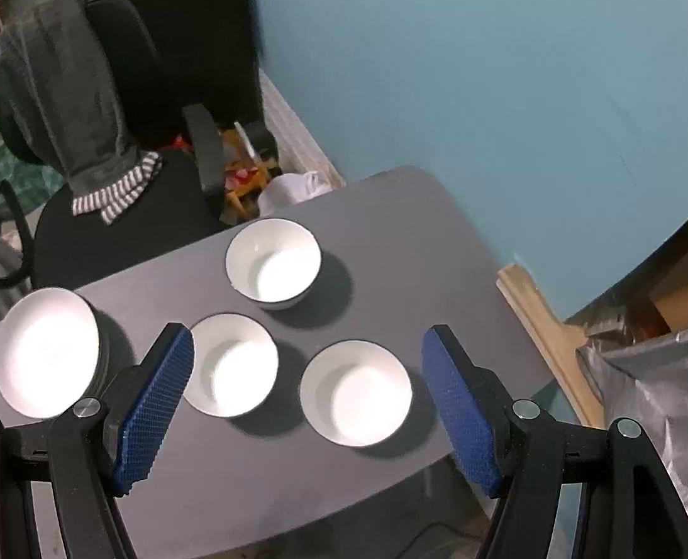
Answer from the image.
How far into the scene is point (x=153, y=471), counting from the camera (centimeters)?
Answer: 35.9 cm
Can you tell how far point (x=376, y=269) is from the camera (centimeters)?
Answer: 48.9 cm
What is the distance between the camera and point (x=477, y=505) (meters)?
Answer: 0.938 m
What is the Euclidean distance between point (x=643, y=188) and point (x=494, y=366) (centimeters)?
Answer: 26.8 cm
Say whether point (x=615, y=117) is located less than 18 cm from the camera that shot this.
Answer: no
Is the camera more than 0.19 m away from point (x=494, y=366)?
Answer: yes
